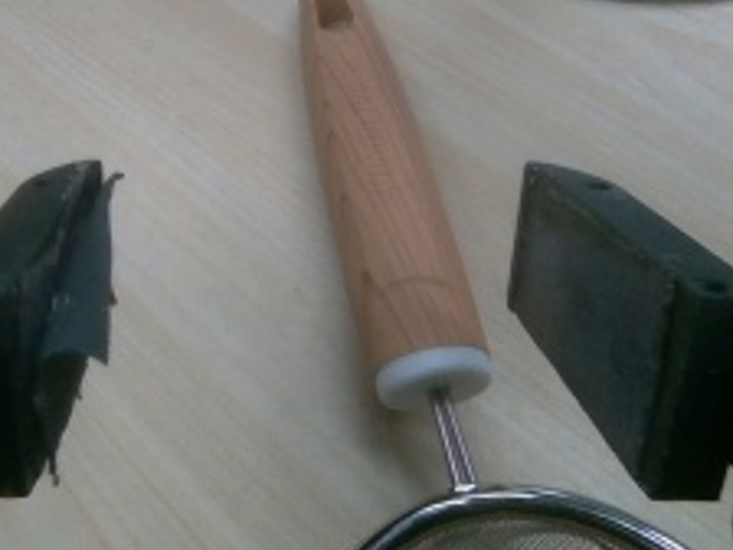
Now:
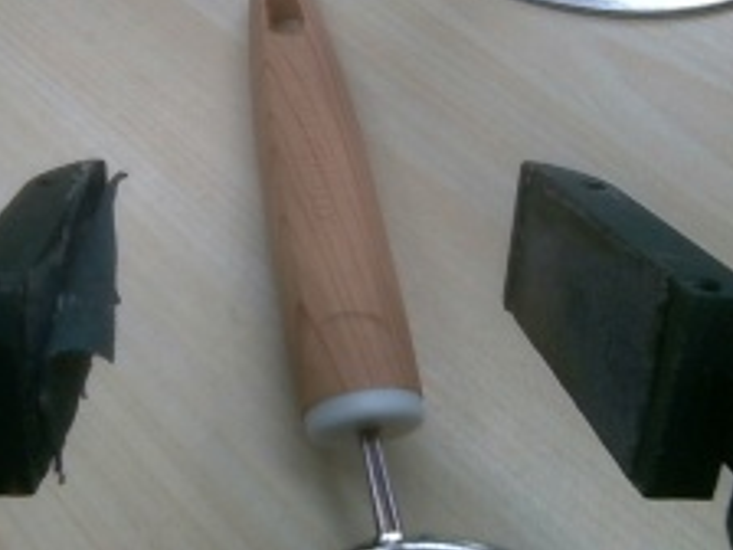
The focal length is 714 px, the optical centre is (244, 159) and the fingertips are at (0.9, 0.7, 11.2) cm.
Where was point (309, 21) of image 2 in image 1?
[357, 18]
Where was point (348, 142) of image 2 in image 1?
[403, 124]
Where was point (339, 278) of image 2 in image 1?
[401, 247]
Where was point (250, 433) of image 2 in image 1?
[320, 406]
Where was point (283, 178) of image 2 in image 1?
[341, 160]
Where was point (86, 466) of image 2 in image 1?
[163, 440]
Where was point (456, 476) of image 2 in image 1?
[526, 444]
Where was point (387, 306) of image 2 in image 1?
[450, 271]
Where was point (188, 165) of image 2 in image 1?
[247, 158]
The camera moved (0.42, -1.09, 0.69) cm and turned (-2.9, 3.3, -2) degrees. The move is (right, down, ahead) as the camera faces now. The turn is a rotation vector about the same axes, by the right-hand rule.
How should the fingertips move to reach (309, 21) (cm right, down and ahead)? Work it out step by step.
Same point in image 1: (357, 18)
Lens distortion: small
Corrected for the turn = (357, 18) rotated by (2.9, -3.3, 2) degrees = (322, -15)
Disparity in y = -15 − 21 = -36 px
Pixels from centre = -15 − 159 = -174 px
Depth = (focal length × move down − pixels from centre × move ahead) ÷ disparity = (714 × (-1.09) − (-174) × 0.69) ÷ (-36) = (-778.26 − (-120.06)) ÷ (-36) = -658.2 ÷ (-36) = 18.3 cm
Right of the camera = (x − centre x) × depth ÷ focal length = (309 − 244) × 18.3 ÷ 714 = 1.7 cm
Down from the camera = (y − centre y) × depth ÷ focal length = (21 − 159) × 18.3 ÷ 714 = -3.5 cm
From the fingertips = (right, down, depth) − fingertips = (1.7, -3.5, 18.3) − (0.9, 0.7, 11.2) = (0.8, -4.2, 7.1) cm
Between the fingers? no
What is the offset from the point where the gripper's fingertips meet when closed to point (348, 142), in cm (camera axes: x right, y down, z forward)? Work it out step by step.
Same point in image 1: (403, 124)
Lens distortion: small
Corrected for the turn = (403, 124) rotated by (2.9, -3.3, 2) degrees = (363, 93)
Disparity in y = 93 − 142 = -49 px
Pixels from centre = 93 − 159 = -66 px
Depth = (focal length × move down − pixels from centre × move ahead) ÷ disparity = (714 × (-1.09) − (-66) × 0.69) ÷ (-49) = (-778.26 − (-45.54)) ÷ (-49) = -732.72 ÷ (-49) = 15.0 cm
Right of the camera = (x − centre x) × depth ÷ focal length = (348 − 244) × 15.0 ÷ 714 = 2.2 cm
Down from the camera = (y − centre y) × depth ÷ focal length = (142 − 159) × 15.0 ÷ 714 = -0.4 cm
From the fingertips = (right, down, depth) − fingertips = (2.2, -0.4, 15.0) − (0.9, 0.7, 11.2) = (1.3, -1.1, 3.8) cm
Between the fingers? no
